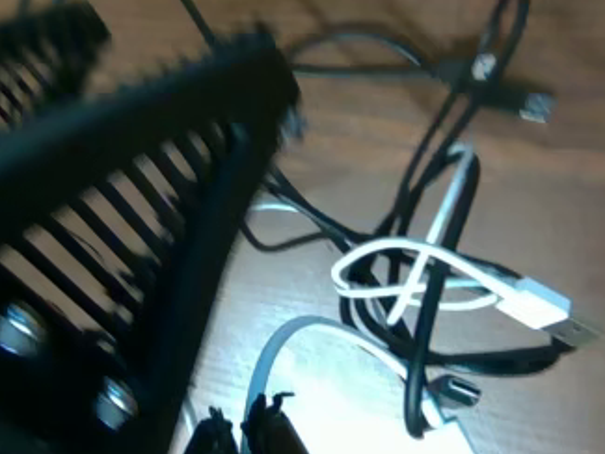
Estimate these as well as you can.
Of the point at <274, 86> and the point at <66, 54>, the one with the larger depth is the point at <66, 54>.
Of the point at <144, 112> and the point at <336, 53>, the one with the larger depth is the point at <336, 53>.
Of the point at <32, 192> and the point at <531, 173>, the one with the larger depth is the point at <531, 173>.
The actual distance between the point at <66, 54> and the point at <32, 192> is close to 10.2 cm.
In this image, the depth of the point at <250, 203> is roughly 11.1 cm.
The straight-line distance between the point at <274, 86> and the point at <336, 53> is 26.8 cm.
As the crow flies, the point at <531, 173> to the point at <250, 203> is 27.4 cm.
